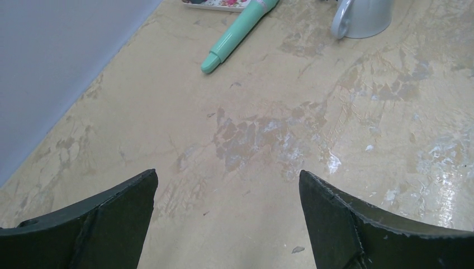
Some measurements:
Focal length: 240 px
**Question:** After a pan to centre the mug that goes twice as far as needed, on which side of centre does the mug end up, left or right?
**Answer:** left

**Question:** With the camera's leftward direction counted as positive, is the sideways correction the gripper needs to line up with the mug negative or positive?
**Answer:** negative

